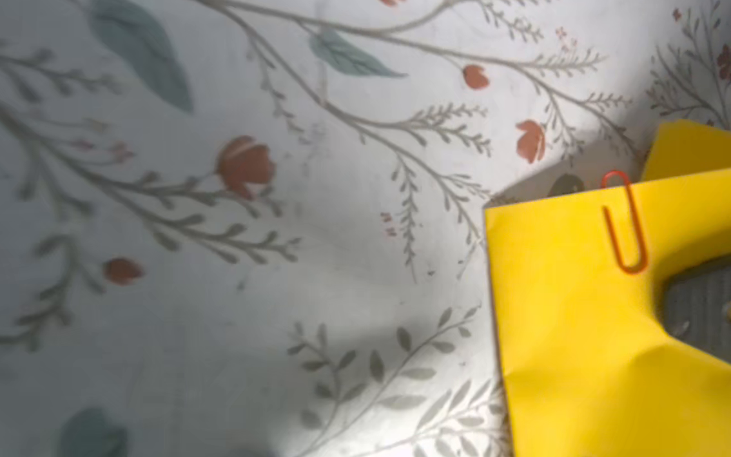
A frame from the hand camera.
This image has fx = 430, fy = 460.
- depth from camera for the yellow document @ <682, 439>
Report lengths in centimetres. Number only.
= 11.7
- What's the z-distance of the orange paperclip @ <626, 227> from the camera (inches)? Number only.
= 4.4
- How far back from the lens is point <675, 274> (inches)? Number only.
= 4.3
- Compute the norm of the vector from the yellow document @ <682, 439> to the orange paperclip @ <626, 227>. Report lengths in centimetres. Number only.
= 6.5
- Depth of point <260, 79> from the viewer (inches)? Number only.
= 3.9
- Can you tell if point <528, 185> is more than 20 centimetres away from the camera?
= nope
